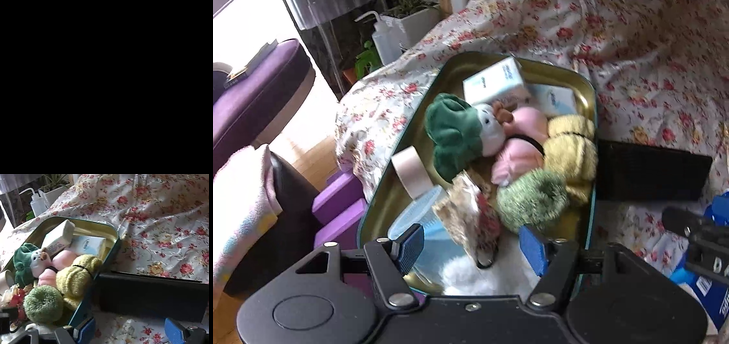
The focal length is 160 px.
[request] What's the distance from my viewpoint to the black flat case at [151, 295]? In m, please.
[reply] approx. 0.222 meters
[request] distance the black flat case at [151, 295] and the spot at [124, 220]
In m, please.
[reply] approx. 0.208 meters
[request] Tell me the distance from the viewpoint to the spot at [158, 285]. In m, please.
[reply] approx. 0.216 meters
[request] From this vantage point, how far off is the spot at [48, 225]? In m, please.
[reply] approx. 0.395 meters
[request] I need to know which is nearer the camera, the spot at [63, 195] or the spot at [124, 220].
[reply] the spot at [124, 220]
